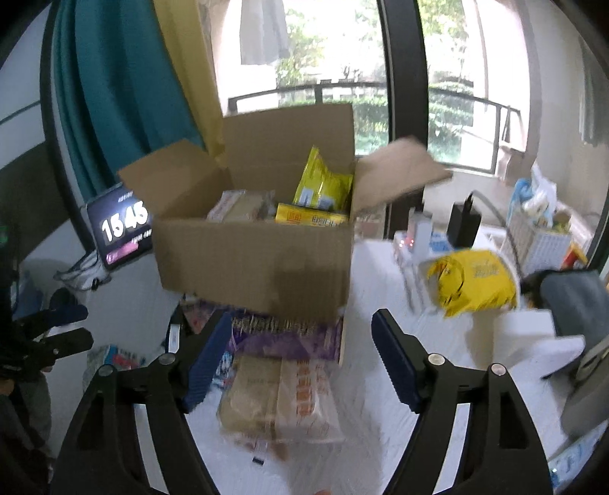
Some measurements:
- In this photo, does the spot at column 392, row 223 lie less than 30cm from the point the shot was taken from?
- nope
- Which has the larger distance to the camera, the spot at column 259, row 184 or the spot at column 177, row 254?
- the spot at column 259, row 184
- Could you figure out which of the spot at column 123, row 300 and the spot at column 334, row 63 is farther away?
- the spot at column 334, row 63
